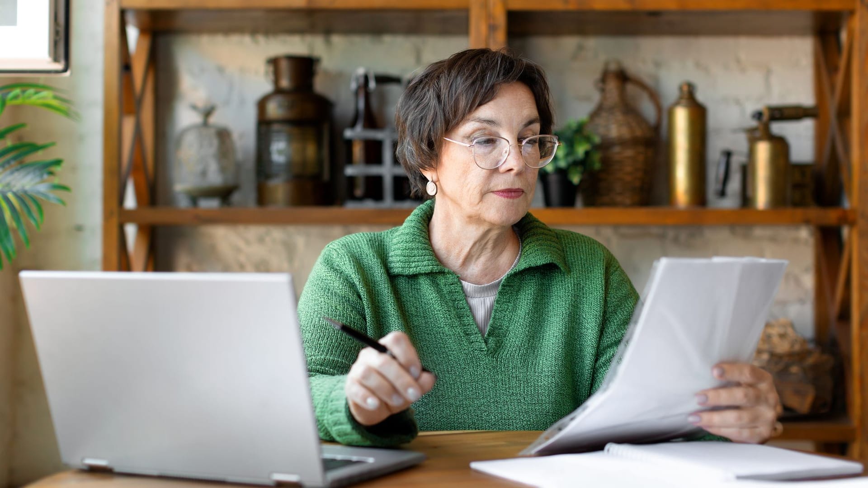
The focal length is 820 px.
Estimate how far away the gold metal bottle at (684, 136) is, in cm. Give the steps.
Edge pixels: (687, 81), (686, 207)
Physical size ≈ 38.4 cm
Size in pixels = √((687 - 686)² + (207 - 81)²) = 126 px
Depth = focal length × physical size / size in pixels = 820 × 38.4 / 126 = 249.9 cm
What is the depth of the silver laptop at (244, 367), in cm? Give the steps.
Edge pixels: (58, 448), (419, 453)
Physical size ≈ 35.7 cm
Size in pixels = √((419 - 58)² + (453 - 448)²) = 361 px
Depth = focal length × physical size / size in pixels = 820 × 35.7 / 361 = 81.1 cm
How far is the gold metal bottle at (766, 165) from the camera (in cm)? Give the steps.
Edge pixels: (767, 122), (767, 209)
Physical size ≈ 26.2 cm
Size in pixels = 209 - 122 = 87 px
Depth = focal length × physical size / size in pixels = 820 × 26.2 / 87 = 246.9 cm
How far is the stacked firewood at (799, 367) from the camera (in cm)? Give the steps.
Edge pixels: (771, 320), (825, 412)
Physical size ≈ 31.4 cm
Size in pixels = √((825 - 771)² + (412 - 320)²) = 107 px
Depth = focal length × physical size / size in pixels = 820 × 31.4 / 107 = 240.6 cm
